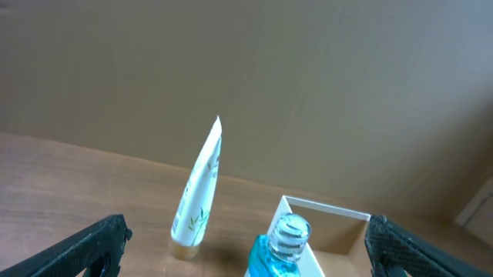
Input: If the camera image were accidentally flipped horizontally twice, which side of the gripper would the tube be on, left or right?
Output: Left.
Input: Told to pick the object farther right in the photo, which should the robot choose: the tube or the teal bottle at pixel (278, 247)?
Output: The teal bottle.
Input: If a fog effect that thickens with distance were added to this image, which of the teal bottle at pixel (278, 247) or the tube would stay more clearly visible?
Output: The teal bottle.
